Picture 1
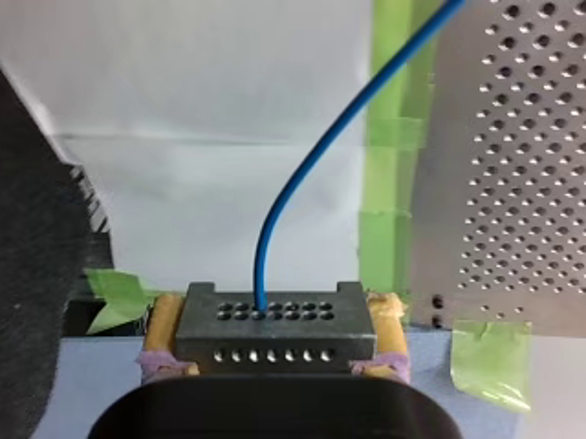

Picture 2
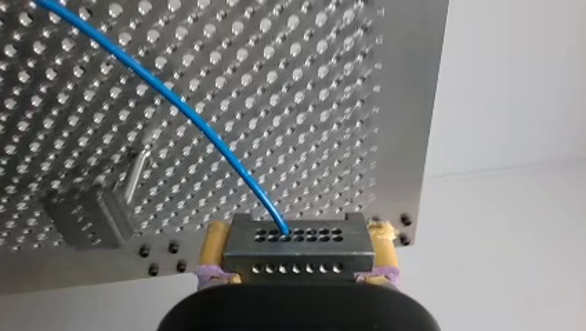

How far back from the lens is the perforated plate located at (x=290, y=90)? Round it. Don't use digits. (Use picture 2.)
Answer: thirty-four centimetres
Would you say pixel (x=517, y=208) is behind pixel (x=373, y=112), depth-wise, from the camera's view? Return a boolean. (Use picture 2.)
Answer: true
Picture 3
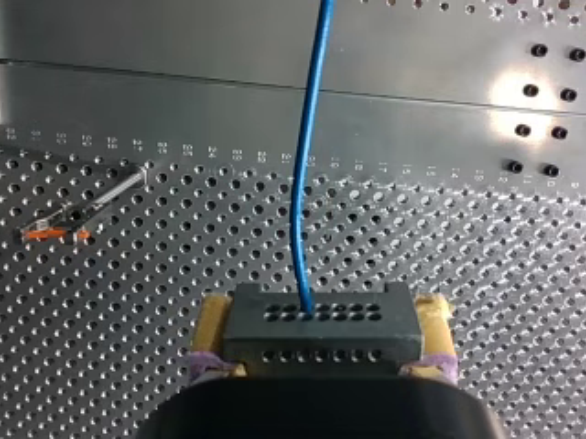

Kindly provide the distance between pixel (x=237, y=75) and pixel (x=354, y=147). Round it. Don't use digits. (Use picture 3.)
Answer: eleven centimetres
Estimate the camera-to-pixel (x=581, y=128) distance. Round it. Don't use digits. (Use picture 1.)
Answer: thirty-nine centimetres
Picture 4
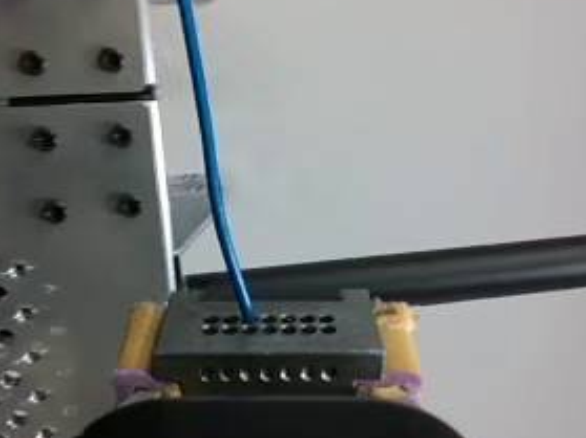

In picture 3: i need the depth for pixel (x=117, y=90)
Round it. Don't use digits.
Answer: forty-four centimetres
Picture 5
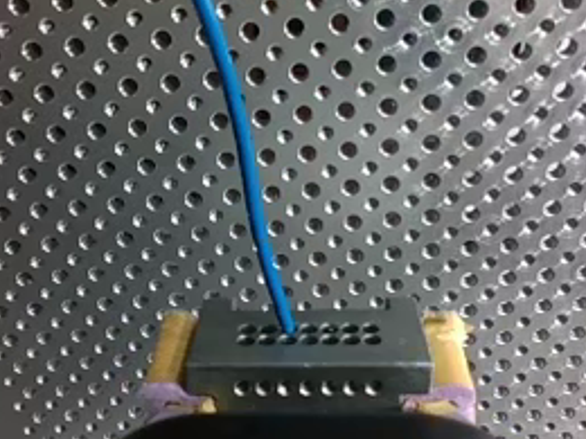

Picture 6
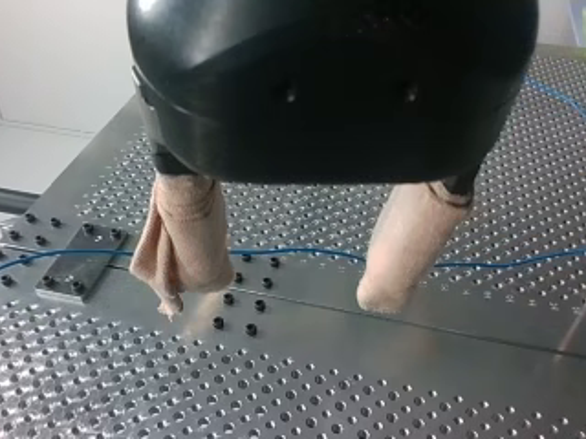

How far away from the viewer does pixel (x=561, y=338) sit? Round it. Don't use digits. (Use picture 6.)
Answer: fifty centimetres
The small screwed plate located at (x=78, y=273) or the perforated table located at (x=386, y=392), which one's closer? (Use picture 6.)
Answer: the perforated table
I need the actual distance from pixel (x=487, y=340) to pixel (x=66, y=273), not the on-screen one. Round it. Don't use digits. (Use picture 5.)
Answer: twenty-four centimetres
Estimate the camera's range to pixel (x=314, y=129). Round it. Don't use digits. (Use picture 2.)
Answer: thirty-six centimetres
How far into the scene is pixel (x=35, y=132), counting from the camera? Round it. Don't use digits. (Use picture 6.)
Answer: two hundred one centimetres
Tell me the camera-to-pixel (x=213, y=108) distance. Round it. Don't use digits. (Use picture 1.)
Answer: forty-three centimetres
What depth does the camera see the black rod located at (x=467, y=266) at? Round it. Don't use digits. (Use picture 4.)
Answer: thirty-five centimetres
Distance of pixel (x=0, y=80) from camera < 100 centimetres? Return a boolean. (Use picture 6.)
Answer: false
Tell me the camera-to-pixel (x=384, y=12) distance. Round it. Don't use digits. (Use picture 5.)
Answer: thirty centimetres
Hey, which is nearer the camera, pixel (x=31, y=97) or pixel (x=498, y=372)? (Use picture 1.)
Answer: pixel (x=31, y=97)
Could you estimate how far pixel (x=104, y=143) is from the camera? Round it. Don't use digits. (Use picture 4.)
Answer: twenty-six centimetres
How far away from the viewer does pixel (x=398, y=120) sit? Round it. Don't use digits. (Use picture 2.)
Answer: thirty-five centimetres
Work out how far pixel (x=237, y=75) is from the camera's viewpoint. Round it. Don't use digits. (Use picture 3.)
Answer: forty-three centimetres
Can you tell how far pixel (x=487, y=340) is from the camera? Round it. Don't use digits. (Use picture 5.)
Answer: thirty-eight centimetres
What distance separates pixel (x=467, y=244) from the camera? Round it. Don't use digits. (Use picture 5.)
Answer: thirty-six centimetres
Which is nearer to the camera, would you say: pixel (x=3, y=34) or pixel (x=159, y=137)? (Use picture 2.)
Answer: pixel (x=3, y=34)
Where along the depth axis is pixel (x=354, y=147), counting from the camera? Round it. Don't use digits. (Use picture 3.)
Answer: forty-five centimetres
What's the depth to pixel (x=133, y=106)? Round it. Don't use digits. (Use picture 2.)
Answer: thirty-three centimetres
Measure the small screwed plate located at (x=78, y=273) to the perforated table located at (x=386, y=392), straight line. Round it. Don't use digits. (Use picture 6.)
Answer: thirty-one centimetres
